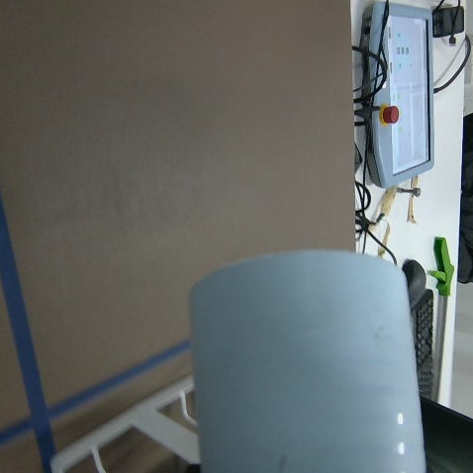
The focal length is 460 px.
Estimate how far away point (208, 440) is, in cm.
11.7
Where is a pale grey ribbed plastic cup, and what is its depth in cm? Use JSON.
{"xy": [306, 383], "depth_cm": 10.6}
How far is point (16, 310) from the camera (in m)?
0.277
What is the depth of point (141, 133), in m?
0.328
